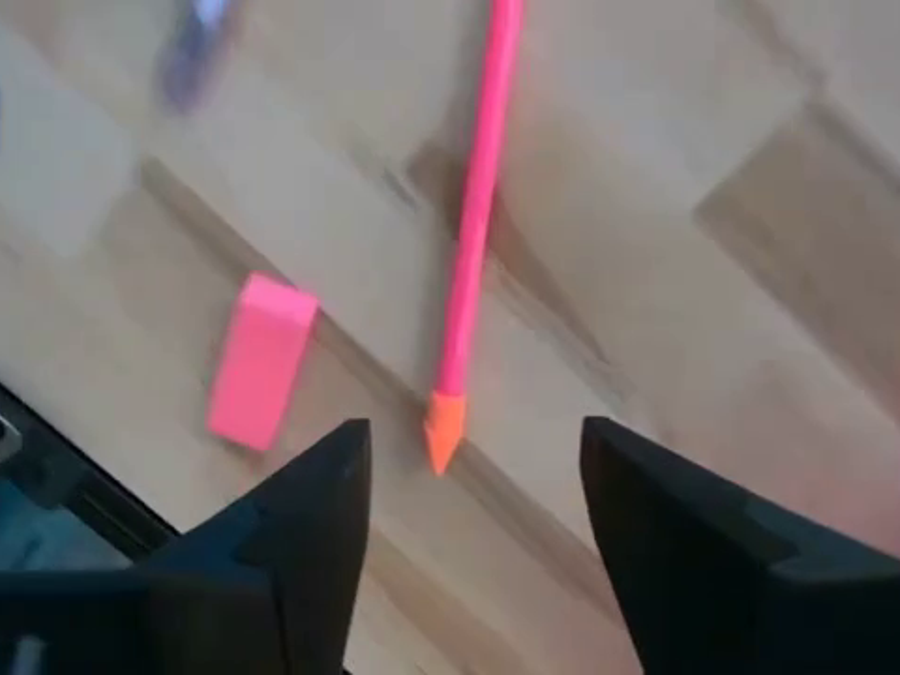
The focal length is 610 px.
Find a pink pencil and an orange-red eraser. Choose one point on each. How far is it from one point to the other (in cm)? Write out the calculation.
Pink pencil: at (449, 396), depth ≈ 17.3 cm
Orange-red eraser: at (274, 317), depth ≈ 17.5 cm
Difference across the image ≈ 5.5 cm
Depth difference = 17.5 - 17.3 = 0.2 cm
Distance = √(difference across the image² + depth difference²) = √(5.5² + 0.2²) = 5.5 cm
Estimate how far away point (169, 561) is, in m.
0.058
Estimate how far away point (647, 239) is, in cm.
16.0
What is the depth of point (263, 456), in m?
0.192
